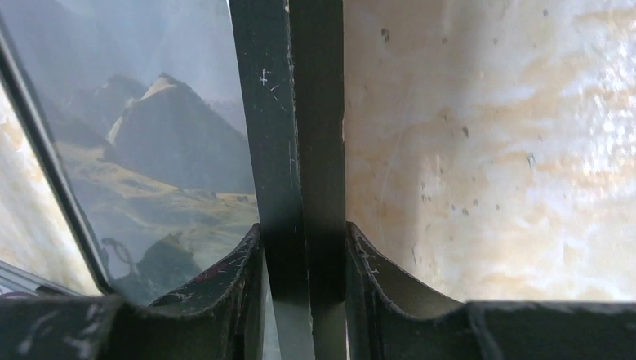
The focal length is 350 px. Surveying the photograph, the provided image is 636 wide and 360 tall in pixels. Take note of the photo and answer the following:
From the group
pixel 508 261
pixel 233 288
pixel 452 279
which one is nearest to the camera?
pixel 233 288

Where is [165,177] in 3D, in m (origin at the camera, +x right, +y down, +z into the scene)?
(-0.119, -0.002, 0.275)

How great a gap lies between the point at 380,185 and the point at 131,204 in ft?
0.79

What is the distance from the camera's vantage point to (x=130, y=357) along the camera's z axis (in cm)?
3.4

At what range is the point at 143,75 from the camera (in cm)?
23.6

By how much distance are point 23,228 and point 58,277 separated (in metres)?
0.09

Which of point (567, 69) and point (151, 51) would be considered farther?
point (151, 51)

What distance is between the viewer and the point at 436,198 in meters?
0.18

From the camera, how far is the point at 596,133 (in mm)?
138

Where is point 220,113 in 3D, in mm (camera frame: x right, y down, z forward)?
(-59, -40, 215)

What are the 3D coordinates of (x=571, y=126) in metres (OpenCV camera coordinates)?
(0.102, -0.022, 0.140)

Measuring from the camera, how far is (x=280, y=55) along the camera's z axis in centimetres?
9.3

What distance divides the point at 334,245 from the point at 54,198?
0.39 m

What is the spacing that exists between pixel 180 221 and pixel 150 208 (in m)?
0.04

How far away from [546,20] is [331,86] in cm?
8.7

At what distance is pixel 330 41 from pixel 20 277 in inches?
28.57

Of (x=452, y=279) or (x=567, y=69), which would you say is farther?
(x=452, y=279)

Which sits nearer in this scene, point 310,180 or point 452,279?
point 310,180

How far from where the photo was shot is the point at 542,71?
0.14 m

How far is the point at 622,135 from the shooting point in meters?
0.13

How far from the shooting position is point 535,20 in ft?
0.43

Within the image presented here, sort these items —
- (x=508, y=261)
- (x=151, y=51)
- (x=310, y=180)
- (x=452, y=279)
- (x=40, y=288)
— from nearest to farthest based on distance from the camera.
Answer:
(x=310, y=180) < (x=508, y=261) < (x=452, y=279) < (x=151, y=51) < (x=40, y=288)

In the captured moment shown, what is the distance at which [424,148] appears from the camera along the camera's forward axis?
17.2 centimetres
